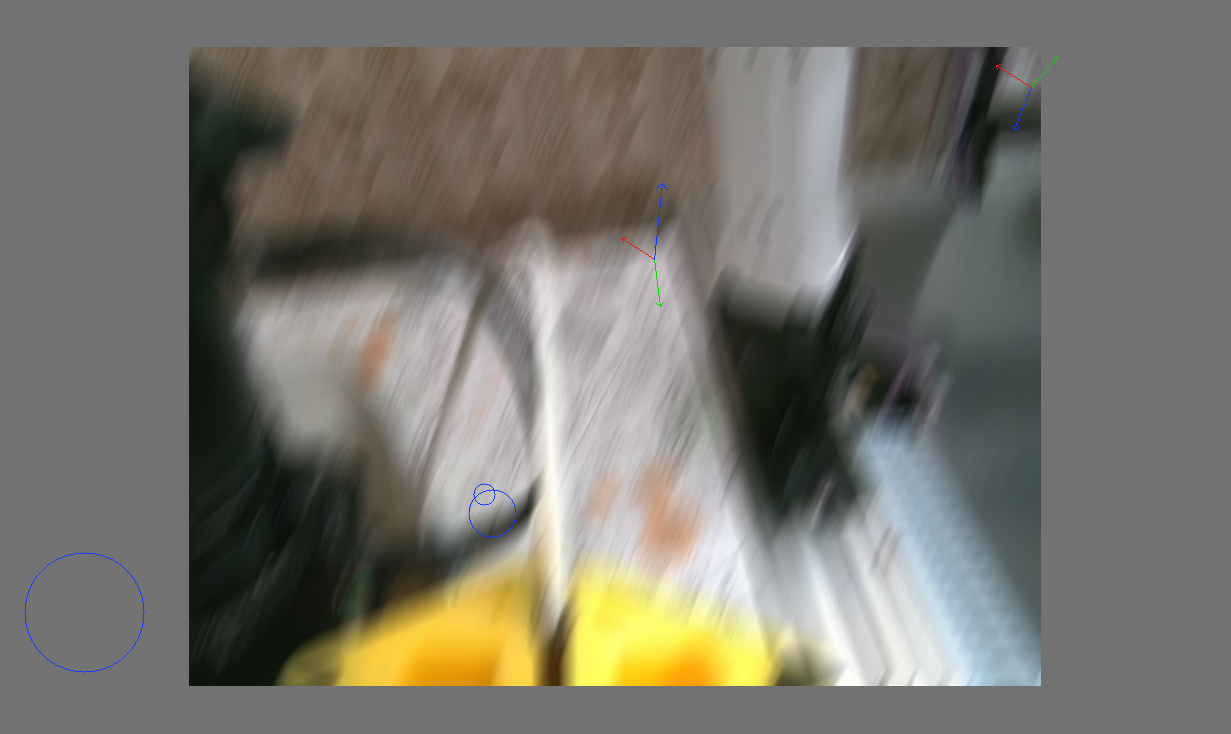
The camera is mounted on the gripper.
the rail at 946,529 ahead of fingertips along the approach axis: 247 mm.
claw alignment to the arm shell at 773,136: Right 102 mm and up 40 mm.
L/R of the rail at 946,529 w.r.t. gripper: Right.
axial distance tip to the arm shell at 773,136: 232 mm.
